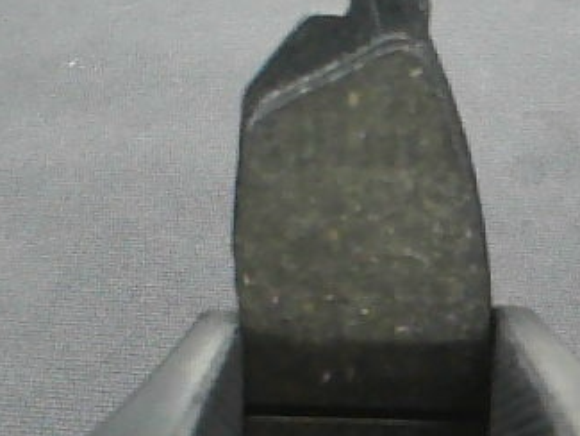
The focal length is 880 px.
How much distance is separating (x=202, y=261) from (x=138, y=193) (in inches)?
2.68

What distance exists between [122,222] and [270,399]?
360 mm

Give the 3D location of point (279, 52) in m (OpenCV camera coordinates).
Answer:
(-0.002, -0.024, 0.130)

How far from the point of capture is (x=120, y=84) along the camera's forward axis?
0.57 m

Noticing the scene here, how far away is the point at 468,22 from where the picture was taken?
0.57m

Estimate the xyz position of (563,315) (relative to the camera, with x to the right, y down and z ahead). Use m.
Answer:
(0.122, 0.044, 0.390)

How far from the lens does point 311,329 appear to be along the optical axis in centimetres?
12.4

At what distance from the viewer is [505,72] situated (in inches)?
20.63

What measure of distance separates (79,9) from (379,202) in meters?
0.56

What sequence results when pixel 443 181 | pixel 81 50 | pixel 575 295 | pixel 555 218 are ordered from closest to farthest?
pixel 443 181
pixel 575 295
pixel 555 218
pixel 81 50

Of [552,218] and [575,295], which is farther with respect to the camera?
[552,218]

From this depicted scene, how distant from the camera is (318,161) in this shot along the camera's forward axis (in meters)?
0.12

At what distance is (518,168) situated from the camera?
0.46m

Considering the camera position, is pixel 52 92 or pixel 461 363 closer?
pixel 461 363

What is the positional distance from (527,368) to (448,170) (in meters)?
0.03

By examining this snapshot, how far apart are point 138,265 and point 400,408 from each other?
0.34 m

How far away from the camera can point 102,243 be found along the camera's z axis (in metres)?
0.47

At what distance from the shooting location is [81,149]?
52.4cm

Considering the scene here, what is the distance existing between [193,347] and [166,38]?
0.52 m

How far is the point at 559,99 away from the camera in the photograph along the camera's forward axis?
19.64 inches

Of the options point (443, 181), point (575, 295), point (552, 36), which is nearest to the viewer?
point (443, 181)

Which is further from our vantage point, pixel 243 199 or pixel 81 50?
pixel 81 50

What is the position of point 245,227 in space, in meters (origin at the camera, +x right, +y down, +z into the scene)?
(-0.006, 0.001, 0.124)
